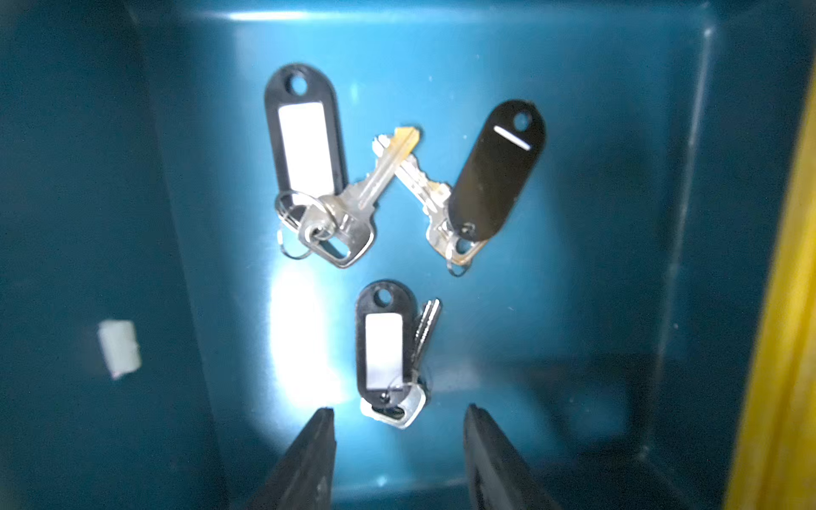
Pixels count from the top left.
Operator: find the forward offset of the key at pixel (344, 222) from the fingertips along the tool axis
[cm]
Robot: Roughly 3.3cm ahead of the tips.
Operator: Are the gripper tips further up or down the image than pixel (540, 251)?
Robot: In the image, the gripper tips appear further down.
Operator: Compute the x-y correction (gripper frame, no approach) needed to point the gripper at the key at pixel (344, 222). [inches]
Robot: Move the gripper 0.8in left and 2.1in up.
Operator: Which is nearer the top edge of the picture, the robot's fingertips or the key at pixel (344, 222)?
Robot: The key at pixel (344, 222) is closer to the top edge than the robot's fingertips.
